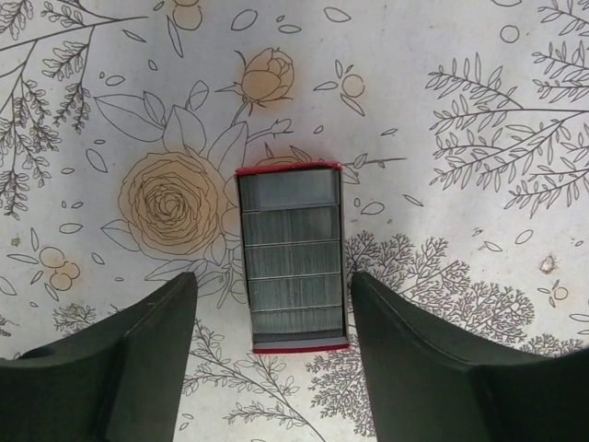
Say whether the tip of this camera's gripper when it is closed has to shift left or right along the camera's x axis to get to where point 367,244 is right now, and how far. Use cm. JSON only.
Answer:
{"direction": "right", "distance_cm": 3.4}

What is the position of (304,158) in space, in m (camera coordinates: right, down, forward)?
(0.003, -0.022, 0.142)

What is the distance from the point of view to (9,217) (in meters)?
0.143

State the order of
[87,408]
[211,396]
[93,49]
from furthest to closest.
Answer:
[211,396] > [93,49] > [87,408]

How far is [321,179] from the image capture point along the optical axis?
0.135m

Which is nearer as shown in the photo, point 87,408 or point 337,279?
point 87,408

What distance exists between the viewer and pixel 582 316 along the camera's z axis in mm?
162

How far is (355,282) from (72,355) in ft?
0.309

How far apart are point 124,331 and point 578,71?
0.165 m

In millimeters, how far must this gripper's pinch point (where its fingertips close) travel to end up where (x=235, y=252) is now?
18

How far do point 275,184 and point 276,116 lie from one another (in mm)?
24

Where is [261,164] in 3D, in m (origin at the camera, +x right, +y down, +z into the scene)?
(-0.012, -0.020, 0.142)

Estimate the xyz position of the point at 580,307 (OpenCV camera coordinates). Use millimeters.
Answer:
(115, 35, 160)

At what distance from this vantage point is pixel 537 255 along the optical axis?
0.155 meters

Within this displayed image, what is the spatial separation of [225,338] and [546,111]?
0.479 ft

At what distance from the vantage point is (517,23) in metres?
0.135

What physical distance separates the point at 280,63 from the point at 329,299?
8.5 centimetres

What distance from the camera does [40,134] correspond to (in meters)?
0.137

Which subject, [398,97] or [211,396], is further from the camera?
[211,396]

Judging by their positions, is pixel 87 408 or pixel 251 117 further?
pixel 251 117

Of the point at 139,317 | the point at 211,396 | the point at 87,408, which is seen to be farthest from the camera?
the point at 211,396

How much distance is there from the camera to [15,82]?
0.434ft

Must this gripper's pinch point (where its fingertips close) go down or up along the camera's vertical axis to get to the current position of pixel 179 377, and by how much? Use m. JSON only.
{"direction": "down", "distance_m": 0.026}

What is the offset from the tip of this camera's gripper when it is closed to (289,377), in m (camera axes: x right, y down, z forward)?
(0.005, 0.044, 0.014)

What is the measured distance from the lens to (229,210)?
0.477 ft

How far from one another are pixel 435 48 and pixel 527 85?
36 millimetres

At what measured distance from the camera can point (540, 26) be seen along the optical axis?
0.445 ft
